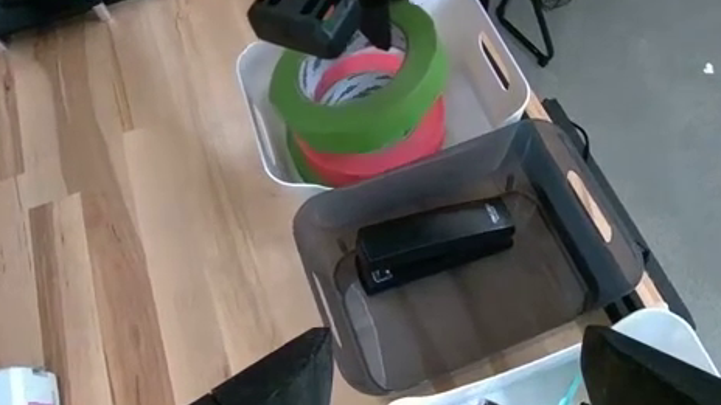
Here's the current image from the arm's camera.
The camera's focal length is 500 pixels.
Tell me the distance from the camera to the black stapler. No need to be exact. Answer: 36 cm
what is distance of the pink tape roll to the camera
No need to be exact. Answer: 36 cm
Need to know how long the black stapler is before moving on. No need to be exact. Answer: 12 cm
